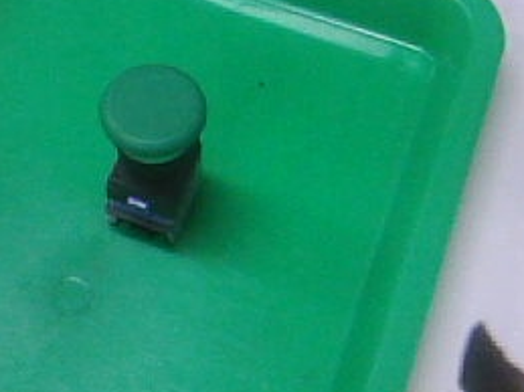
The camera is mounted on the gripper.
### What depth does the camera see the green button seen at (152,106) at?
0.347 meters

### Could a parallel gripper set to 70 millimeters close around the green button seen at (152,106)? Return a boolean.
true

